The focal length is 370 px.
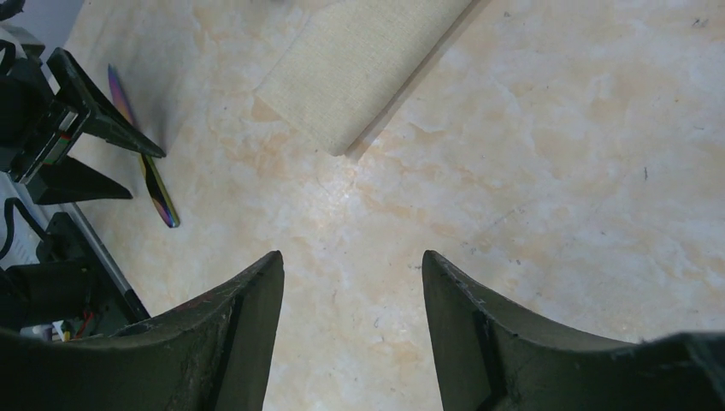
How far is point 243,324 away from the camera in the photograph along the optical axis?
0.10m

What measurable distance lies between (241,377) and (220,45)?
337 millimetres

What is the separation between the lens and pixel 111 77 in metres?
0.42

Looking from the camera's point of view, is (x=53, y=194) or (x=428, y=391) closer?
(x=428, y=391)

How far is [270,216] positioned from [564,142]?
22.6 cm

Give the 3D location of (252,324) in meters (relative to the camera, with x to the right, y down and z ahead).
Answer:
(-0.031, 0.033, 0.103)

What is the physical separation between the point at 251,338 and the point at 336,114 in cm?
19.0

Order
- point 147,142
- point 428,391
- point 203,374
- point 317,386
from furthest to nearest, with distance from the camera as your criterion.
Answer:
point 147,142 → point 317,386 → point 428,391 → point 203,374

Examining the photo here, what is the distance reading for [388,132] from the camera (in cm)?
27.2

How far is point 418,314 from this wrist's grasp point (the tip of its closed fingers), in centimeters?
12.8

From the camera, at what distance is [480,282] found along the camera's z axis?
240 millimetres

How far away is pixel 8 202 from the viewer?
488 mm

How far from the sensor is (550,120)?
227mm

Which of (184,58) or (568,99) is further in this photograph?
(184,58)

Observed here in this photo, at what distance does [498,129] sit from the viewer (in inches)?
9.42

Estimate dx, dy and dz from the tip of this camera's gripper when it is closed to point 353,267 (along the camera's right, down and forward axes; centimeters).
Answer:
(-0.3, 2.4, 13.1)

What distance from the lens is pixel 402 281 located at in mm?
263

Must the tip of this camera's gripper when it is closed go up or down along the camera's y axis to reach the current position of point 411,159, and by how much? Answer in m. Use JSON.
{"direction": "up", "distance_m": 0.055}

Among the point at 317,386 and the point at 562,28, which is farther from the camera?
the point at 317,386

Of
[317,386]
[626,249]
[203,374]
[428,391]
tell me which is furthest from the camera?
[317,386]

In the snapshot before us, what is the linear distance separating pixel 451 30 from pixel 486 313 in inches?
8.93

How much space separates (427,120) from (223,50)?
21.5cm

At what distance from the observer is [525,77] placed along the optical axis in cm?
23.4

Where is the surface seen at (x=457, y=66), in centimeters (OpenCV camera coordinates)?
(6.5, -9.7, 25.2)

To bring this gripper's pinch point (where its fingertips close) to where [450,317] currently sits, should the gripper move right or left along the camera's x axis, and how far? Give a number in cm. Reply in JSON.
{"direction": "right", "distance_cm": 2.9}

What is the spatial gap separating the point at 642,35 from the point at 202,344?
0.27 meters

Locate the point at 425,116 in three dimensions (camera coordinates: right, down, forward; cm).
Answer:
(4.4, -6.5, 26.1)
